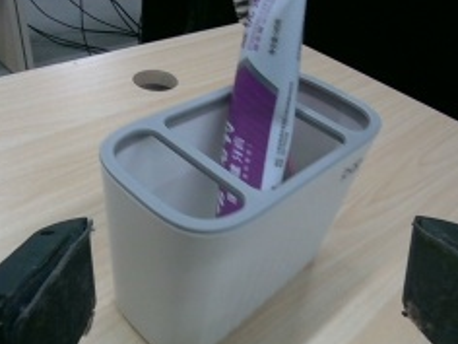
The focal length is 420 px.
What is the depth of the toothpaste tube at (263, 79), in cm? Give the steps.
True size ~ 3.1 cm
Edges: (236, 75), (295, 85)
Size in the image = sqrt((295 - 236)**2 + (85 - 75)**2) = 60 px
Depth = focal length * true size / size in the image = 420 * 3.1 / 60 = 21.7 cm
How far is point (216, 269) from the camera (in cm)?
17.6
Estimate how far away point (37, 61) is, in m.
1.710
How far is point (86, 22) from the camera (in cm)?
196.0
